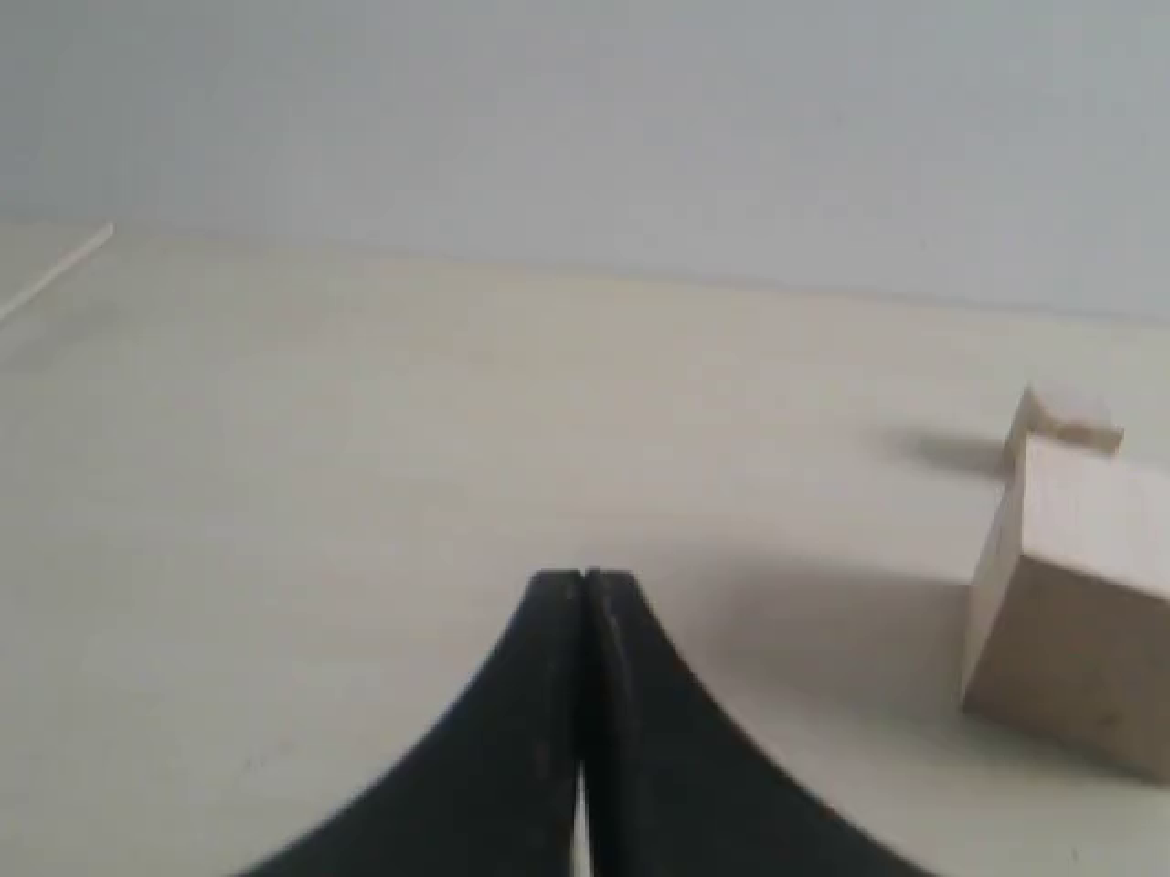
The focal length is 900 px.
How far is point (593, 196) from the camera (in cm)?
65.9
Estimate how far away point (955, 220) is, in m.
0.657
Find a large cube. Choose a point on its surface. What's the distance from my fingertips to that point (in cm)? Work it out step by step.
Where the fingertips would meet: at (593, 637), depth ≈ 12.0 cm
Large cube: at (1079, 603), depth ≈ 31.5 cm
Ahead = object depth - fingertip depth = 31.5 - 12.0 = 19.5 cm
Right of the fingertips ≈ 17.1 cm
Down from the fingertips ≈ 4.0 cm
Distance = √(ahead² + right² + down²) = √(19.5² + 17.1² + 4.0²) = 26.2 cm
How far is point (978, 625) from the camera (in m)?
0.367
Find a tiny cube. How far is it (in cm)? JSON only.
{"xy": [1061, 422], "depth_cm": 47.6}
